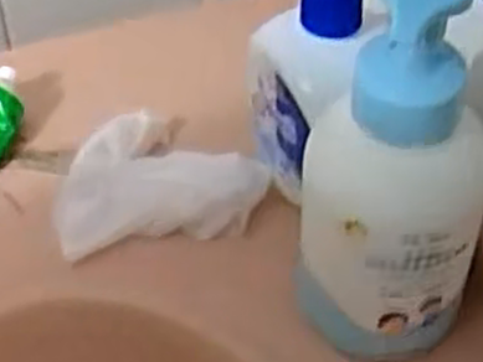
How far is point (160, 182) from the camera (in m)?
0.525
